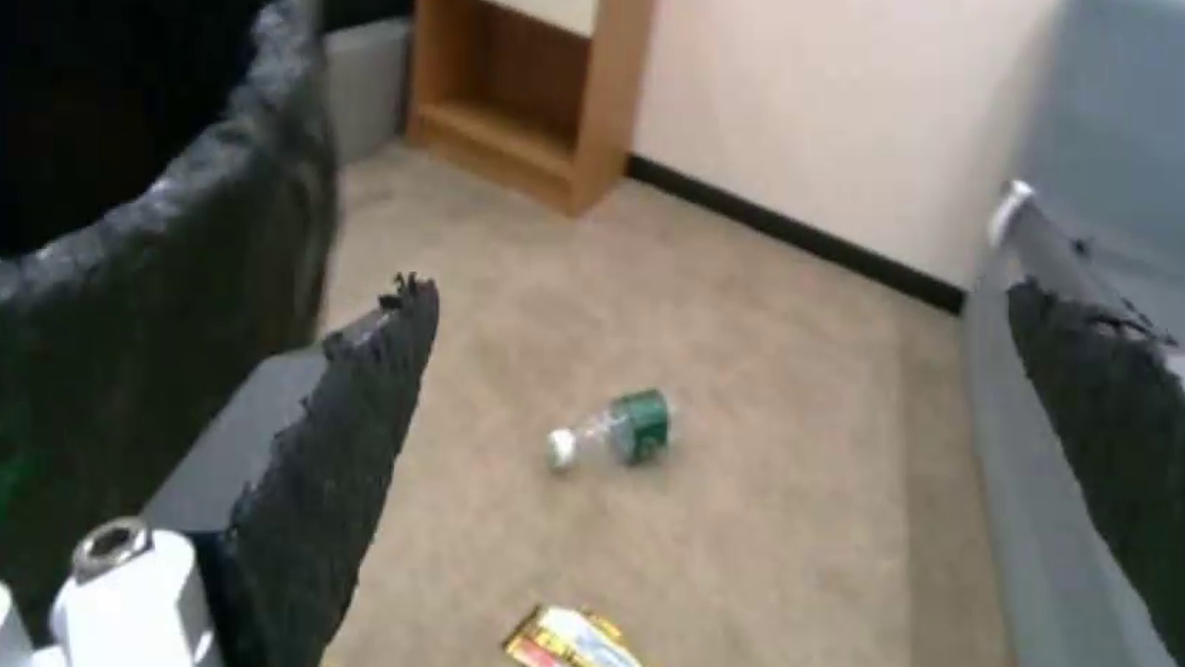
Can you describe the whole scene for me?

The camera looks down past two dark, rough-edged gripper fingers at a beige floor. A clear plastic bottle lies on its side there, with a colourful wrapper or packet nearer the camera. Behind them are a wooden shelf unit and a pale wall with a dark baseboard, with a dark bag-like object on the left and a grey surface on the right.

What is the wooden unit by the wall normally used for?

It is normally used for storing or displaying things.

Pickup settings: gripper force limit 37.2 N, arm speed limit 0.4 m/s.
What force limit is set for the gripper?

37.2 N

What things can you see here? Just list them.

Bottle, colourful packet, wooden shelf unit, wall, floor, dark bag-like object, gripper fingers

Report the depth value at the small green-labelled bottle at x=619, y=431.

The distance from the camera to the small green-labelled bottle at x=619, y=431 is 845mm.

